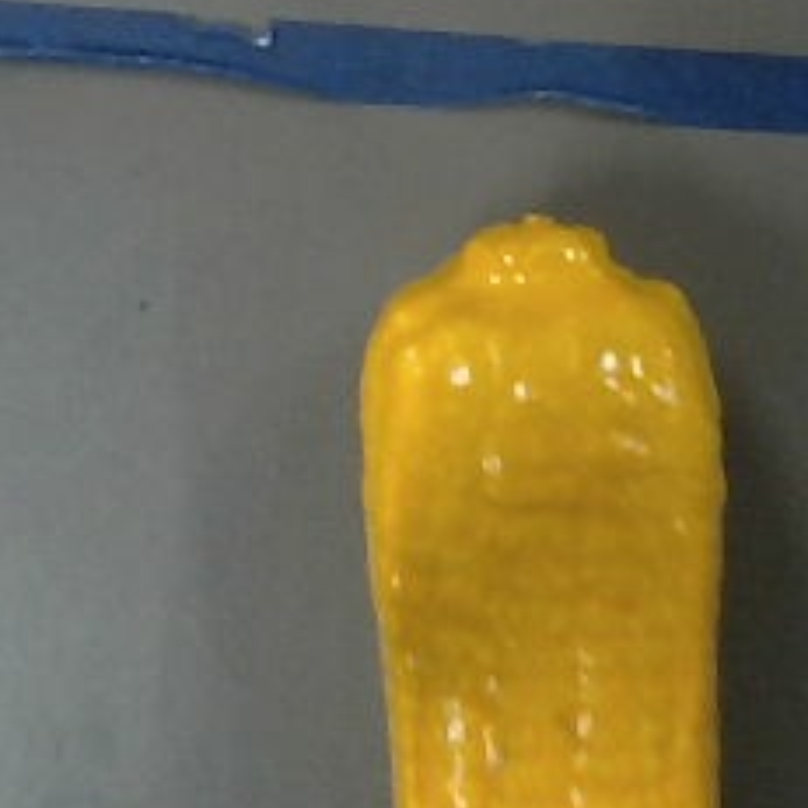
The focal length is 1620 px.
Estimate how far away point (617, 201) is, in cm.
20.5
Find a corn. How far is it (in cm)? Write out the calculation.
Location: (540, 390)
Edges: (386, 669), (715, 669)
Size in the image = 715 - 386 = 329 px
Physical size ~ 3.6 cm
Distance = focal length * physical size / size in the image = 1620 * 3.6 / 329 = 17.7 cm
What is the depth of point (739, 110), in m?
0.204
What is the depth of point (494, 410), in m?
0.173
